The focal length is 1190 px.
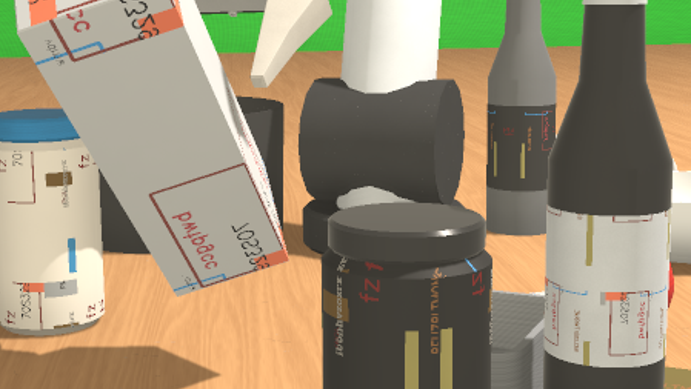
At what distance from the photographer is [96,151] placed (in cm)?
58.2

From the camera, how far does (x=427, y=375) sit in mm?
537

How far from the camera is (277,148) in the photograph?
1.053 metres

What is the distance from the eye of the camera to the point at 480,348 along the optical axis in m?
0.552

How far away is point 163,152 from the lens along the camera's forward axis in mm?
594

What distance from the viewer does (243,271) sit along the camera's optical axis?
68.6 centimetres

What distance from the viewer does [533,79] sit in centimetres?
103.7

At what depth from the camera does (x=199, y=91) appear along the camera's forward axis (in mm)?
568

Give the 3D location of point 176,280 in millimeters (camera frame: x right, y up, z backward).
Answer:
(-97, -49, -678)

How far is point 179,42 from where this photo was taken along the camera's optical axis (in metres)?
0.541
